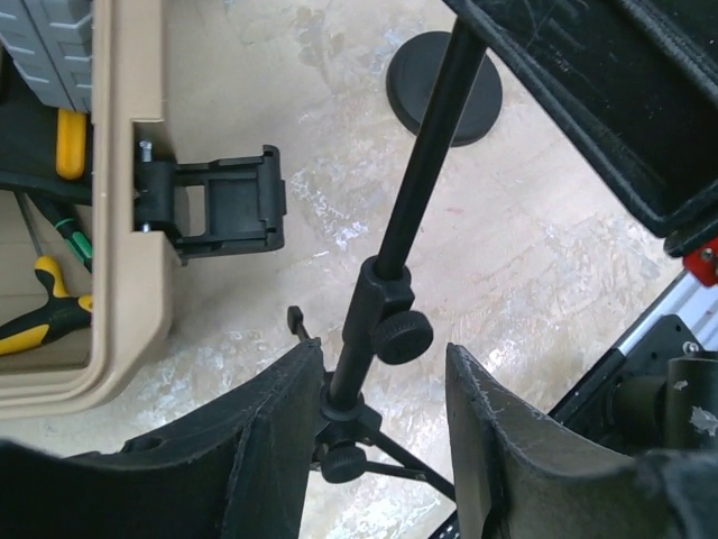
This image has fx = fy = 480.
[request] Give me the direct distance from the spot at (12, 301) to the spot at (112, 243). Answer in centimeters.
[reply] 20.1 centimeters
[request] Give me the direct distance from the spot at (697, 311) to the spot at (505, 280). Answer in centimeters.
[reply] 20.8 centimeters
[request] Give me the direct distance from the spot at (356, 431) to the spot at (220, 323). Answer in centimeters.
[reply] 17.8 centimeters
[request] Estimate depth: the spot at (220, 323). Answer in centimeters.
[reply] 37.3 centimeters
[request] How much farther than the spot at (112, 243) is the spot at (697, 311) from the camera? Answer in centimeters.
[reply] 23.8 centimeters
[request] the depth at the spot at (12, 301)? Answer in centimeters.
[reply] 35.0 centimeters
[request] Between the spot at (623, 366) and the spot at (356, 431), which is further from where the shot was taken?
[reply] the spot at (623, 366)
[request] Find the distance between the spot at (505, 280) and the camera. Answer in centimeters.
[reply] 41.8 centimeters
